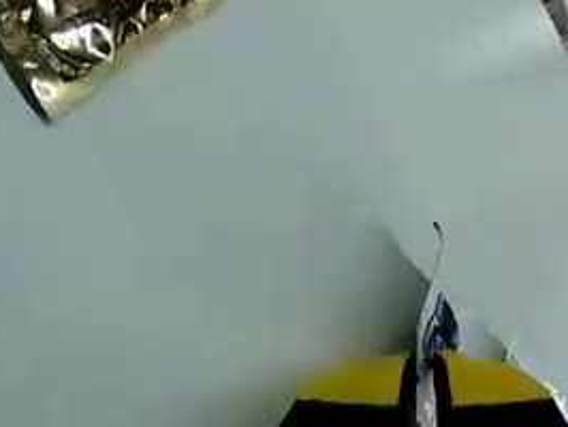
Q: Which sits closer to the camera, the surface at (x=52, y=77) or the surface at (x=310, y=141), in this frame?
A: The surface at (x=52, y=77), by the look of it.
Q: Which sits closer to the camera, the surface at (x=472, y=69) or the surface at (x=203, y=9), in this frame?
A: The surface at (x=203, y=9), by the look of it.
Q: Which sits closer to the camera, the surface at (x=231, y=233) or the surface at (x=319, y=105), in this frame?
A: The surface at (x=231, y=233), by the look of it.
Q: Give the depth of the surface at (x=210, y=257) relative to the camera.
A: The camera is 10.5 centimetres from the surface at (x=210, y=257).
Q: Tell me the distance between the surface at (x=472, y=69) and the surface at (x=231, y=233).
A: About 23.1 centimetres.
